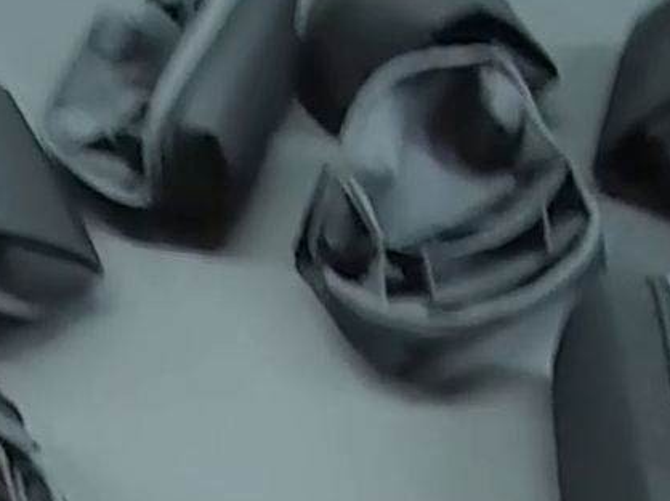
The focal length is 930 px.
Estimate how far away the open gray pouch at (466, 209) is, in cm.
54.5
